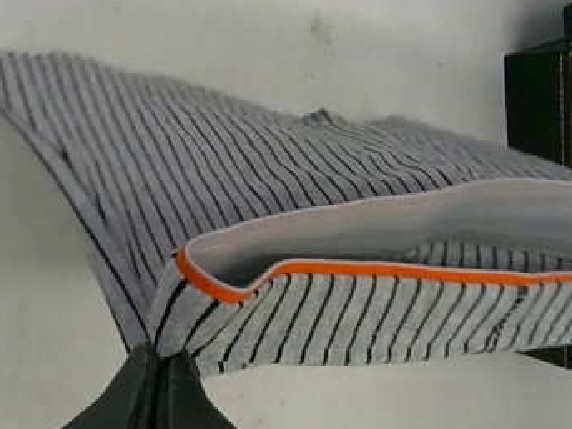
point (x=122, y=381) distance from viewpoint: 11.1cm.
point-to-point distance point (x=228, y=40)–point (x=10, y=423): 23.8cm.
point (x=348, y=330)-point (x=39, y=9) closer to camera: Point (x=348, y=330).
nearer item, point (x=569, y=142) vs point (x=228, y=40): Point (x=228, y=40).
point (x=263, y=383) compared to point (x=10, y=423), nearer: Point (x=10, y=423).
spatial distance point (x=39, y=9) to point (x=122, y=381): 24.6cm.
